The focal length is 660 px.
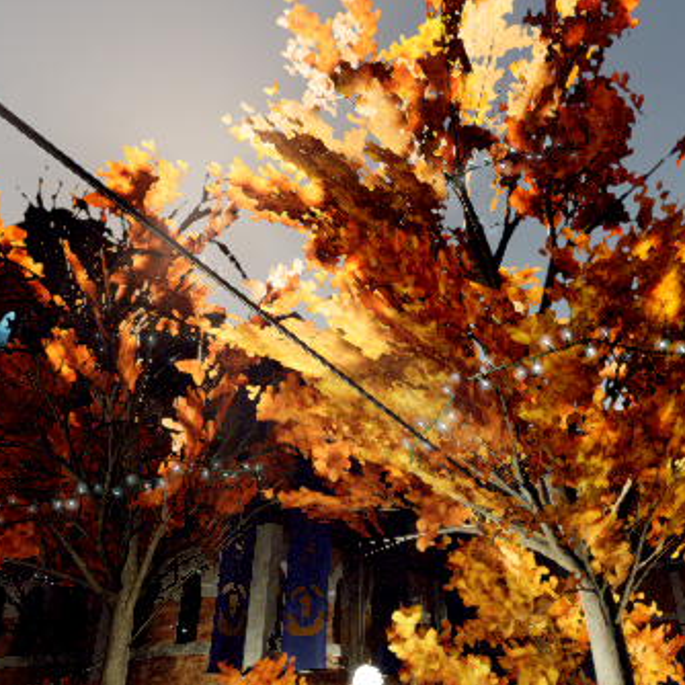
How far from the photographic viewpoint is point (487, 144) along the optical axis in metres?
5.81

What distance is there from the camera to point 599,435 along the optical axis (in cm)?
408

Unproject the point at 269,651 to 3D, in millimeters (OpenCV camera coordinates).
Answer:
(-1025, 4619, 10418)

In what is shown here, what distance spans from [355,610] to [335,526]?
1.73 metres

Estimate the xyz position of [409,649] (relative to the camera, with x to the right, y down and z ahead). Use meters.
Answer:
(0.57, 2.47, 5.45)

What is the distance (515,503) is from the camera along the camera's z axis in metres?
5.05

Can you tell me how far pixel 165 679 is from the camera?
36.3 ft

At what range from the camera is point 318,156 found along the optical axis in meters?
5.42

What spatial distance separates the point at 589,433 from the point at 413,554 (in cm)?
1270

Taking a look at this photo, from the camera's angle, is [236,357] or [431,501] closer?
[431,501]

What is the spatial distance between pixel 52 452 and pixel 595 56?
674cm

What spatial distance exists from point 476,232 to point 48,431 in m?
5.18

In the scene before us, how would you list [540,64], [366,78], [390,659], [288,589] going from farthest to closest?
[390,659] > [288,589] > [540,64] > [366,78]

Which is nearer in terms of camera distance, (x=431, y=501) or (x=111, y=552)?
(x=431, y=501)

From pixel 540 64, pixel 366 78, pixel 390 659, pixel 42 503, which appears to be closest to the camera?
pixel 366 78

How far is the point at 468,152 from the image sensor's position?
5.94 m

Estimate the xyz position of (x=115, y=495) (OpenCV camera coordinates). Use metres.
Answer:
(-2.44, 1.66, 7.77)

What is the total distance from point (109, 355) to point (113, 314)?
38.6 inches

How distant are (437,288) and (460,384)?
607 mm

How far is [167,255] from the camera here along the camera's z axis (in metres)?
8.51

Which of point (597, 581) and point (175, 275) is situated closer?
point (597, 581)

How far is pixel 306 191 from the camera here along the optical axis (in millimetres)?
5521

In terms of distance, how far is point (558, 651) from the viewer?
5540 mm
